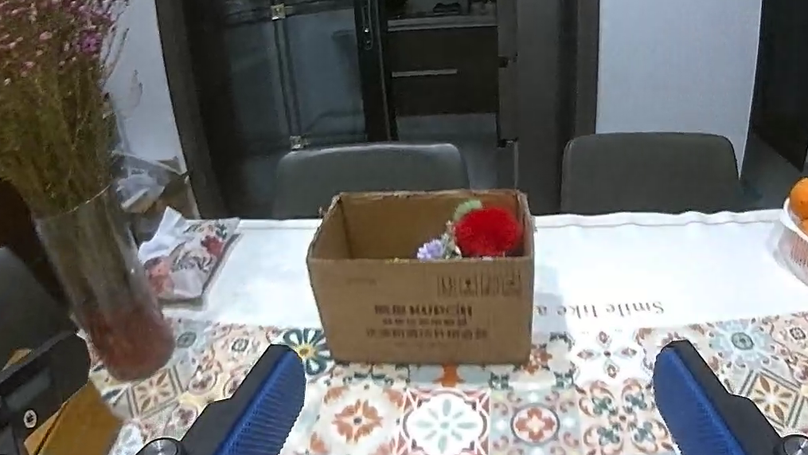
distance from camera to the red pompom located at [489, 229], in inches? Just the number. 21.9
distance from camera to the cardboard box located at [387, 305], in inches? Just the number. 19.7
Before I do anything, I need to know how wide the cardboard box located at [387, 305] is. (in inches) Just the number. 9.0
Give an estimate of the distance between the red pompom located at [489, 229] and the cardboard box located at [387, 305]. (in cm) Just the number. 14.4
